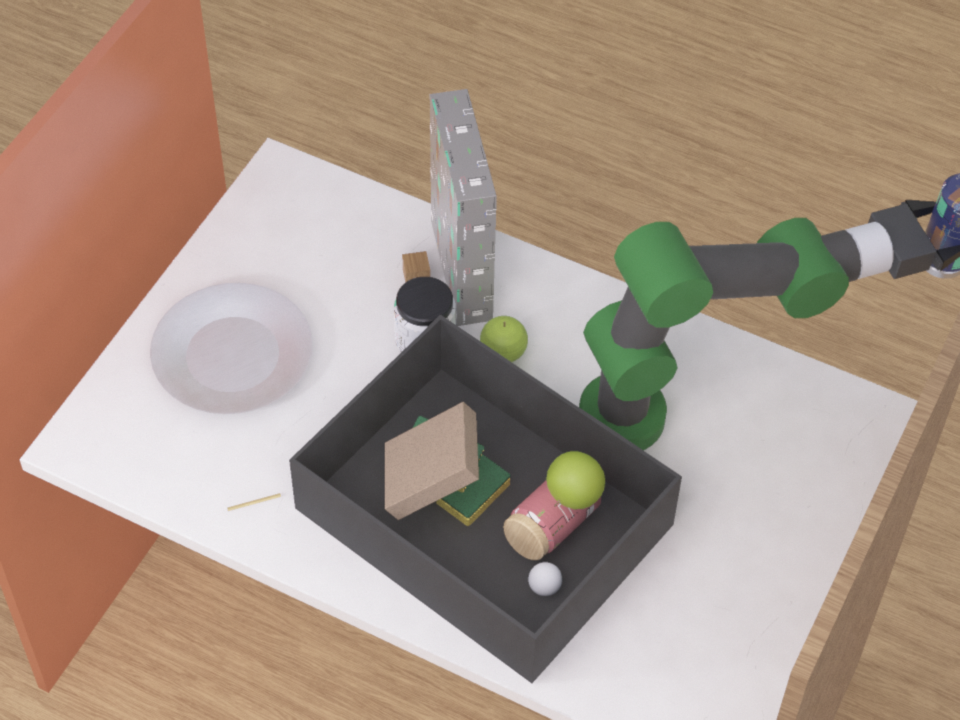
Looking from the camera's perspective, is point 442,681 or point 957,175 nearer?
point 957,175

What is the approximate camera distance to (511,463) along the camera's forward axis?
2.695 metres

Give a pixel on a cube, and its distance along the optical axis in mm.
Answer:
[415, 265], 2848 mm

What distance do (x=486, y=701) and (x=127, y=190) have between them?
106.6cm

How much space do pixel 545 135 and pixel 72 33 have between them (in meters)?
1.029

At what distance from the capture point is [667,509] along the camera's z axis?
2579mm

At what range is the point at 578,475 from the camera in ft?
8.250

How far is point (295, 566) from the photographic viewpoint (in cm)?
260.3

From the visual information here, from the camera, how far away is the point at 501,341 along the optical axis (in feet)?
9.014

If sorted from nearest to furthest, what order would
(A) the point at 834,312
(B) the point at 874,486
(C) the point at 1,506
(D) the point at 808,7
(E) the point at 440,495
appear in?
(E) the point at 440,495
(B) the point at 874,486
(C) the point at 1,506
(A) the point at 834,312
(D) the point at 808,7

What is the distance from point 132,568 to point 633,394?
1.223 meters

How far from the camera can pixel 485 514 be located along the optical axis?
2649mm

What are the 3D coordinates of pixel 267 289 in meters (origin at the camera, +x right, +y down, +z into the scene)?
(-0.300, -0.100, 2.839)

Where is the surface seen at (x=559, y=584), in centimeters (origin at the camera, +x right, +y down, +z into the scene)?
(10.1, 28.6, 255.8)

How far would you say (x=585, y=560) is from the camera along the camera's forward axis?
2.610 meters

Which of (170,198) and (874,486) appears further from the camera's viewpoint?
(170,198)

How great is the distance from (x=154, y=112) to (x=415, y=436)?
67.2 centimetres

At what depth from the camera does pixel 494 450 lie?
8.882 ft

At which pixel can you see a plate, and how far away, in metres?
[231,348], 2.799 metres
